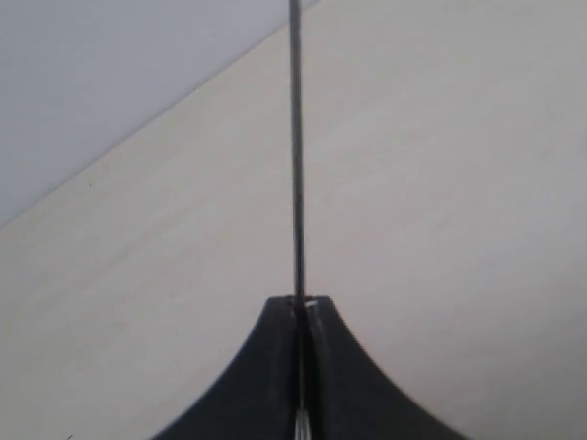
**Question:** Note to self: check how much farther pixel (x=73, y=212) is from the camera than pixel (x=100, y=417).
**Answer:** By about 84 millimetres.

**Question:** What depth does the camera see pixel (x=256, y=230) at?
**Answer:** Its depth is about 313 millimetres.

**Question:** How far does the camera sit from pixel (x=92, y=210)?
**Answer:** 378 millimetres.

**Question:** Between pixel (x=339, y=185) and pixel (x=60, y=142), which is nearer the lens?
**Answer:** It's pixel (x=339, y=185).

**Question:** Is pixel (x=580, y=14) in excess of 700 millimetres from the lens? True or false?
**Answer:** false

